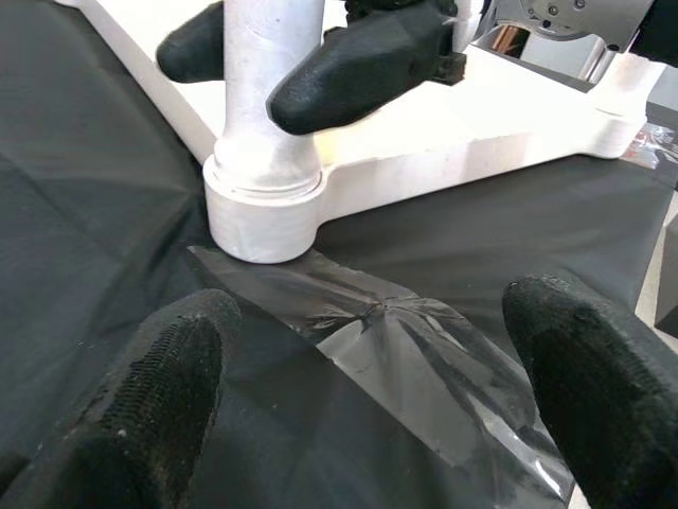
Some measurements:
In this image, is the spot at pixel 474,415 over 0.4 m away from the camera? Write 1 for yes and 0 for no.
0

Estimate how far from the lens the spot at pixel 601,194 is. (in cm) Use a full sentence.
From where the picture was taken, the spot at pixel 601,194 is about 37.2 cm away.

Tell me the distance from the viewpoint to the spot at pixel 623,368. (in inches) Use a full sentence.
The estimated depth of the spot at pixel 623,368 from the camera is 2.6 in.

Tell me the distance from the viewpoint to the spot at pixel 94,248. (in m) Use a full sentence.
Looking through the camera, the spot at pixel 94,248 is about 0.197 m away.

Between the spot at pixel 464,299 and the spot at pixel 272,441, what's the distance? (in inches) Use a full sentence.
The direct distance between the spot at pixel 464,299 and the spot at pixel 272,441 works out to 4.8 in.

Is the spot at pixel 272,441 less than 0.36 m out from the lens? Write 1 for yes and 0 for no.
1

